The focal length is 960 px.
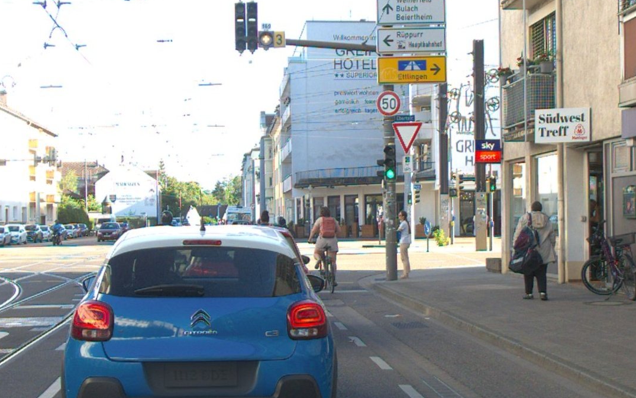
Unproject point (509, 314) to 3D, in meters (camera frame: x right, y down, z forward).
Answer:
(2.82, 1.61, 14.07)

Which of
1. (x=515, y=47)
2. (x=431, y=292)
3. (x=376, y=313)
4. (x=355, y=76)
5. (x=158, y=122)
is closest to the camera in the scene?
(x=376, y=313)

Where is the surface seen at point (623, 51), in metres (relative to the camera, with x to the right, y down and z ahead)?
(4.70, -2.17, 14.81)

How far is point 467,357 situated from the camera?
10767 mm

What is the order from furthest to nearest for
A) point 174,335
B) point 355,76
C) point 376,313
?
point 355,76, point 376,313, point 174,335

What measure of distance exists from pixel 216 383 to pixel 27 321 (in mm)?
10181

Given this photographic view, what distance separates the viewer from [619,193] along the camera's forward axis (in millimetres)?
16727

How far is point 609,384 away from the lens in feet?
27.6

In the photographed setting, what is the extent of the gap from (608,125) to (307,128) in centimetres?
5771

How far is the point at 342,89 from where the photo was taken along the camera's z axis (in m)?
74.5

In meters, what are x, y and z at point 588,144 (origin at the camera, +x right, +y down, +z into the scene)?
(5.13, -0.98, 18.22)

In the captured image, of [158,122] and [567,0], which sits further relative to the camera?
[158,122]

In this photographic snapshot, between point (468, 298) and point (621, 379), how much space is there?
8261mm

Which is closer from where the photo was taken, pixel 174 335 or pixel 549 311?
pixel 174 335

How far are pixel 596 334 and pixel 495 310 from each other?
3267 millimetres

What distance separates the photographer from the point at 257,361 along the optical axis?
5498mm

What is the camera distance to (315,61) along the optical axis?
74.2m

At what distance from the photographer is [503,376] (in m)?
9.43

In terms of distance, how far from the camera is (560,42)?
1915cm

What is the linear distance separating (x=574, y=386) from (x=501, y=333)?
303 centimetres

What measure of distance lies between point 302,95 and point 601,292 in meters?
58.8

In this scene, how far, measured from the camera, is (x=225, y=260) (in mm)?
5785

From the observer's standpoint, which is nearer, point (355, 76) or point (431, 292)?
point (431, 292)
